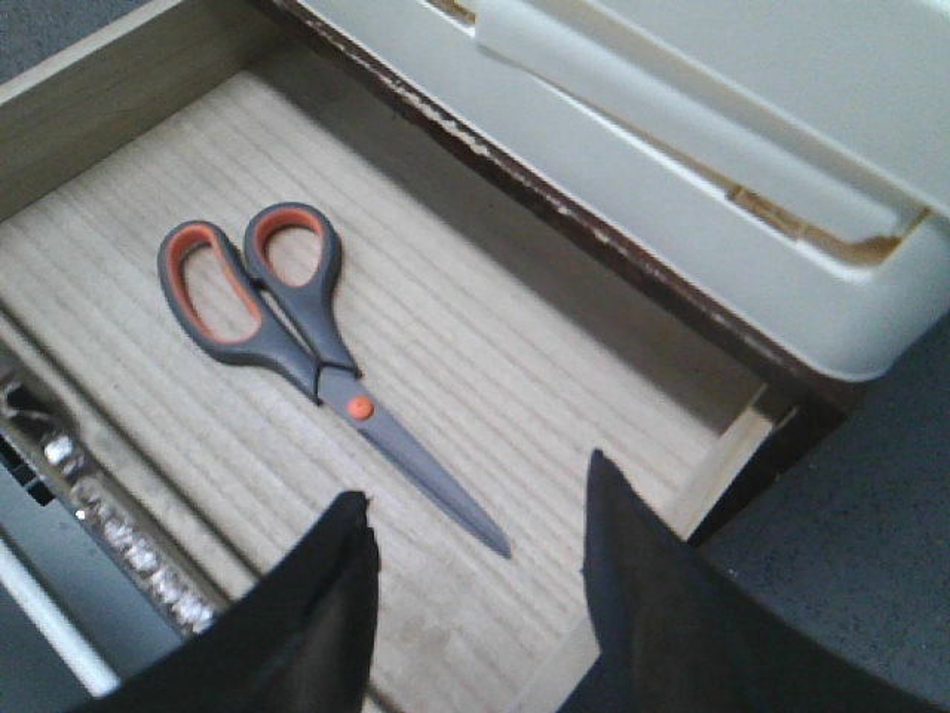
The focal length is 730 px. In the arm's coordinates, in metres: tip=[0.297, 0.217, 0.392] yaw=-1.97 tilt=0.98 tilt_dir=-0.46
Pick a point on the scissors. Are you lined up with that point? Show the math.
Scissors: at (321, 370)
Where the gripper would land if lowered straight down: (452, 709)
Offset right in the picture ≈ -0.055 m
Offset up in the picture ≈ 0.122 m
Picture right, in the arm's axes = (cos(yaw), sin(yaw)) = (cos(-1.97), sin(-1.97)) = (-0.389, -0.921)
Picture up, in the arm's axes = (-sin(yaw), cos(yaw)) = (0.921, -0.389)
Move = offset right × picture right + offset up × picture up = -0.055 × (-0.389, -0.921) + 0.122 × (0.921, -0.389) = (0.134, 0.003) m
Target = tip + move = (0.297, 0.217) + (0.134, 0.003) = (0.431, 0.220) m
Distance to move = √(0.134² + 0.003²) = 0.134 m
Lined up (within 0.02 m)? 0.134 ≥ 0.02, so no
